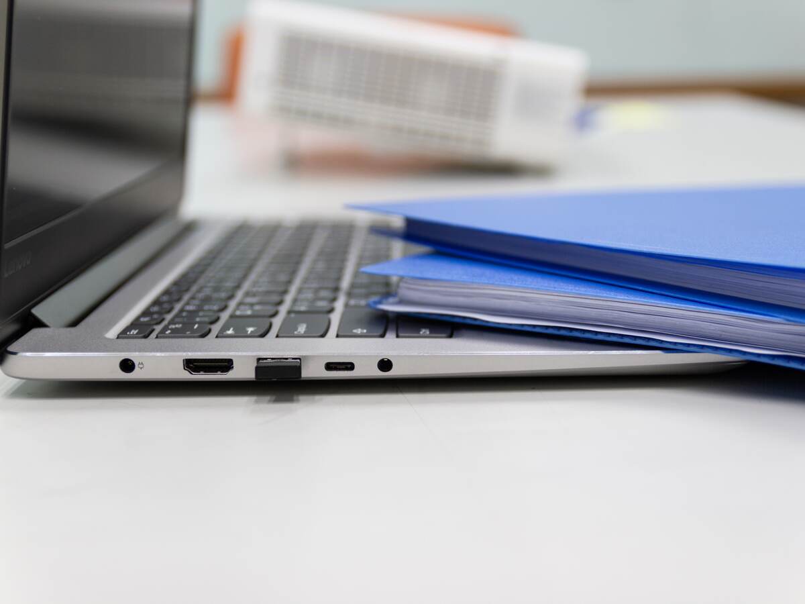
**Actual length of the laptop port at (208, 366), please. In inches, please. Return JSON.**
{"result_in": 0.6}

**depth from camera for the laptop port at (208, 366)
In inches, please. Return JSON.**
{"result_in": 13.9}

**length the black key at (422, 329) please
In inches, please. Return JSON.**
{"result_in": 0.7}

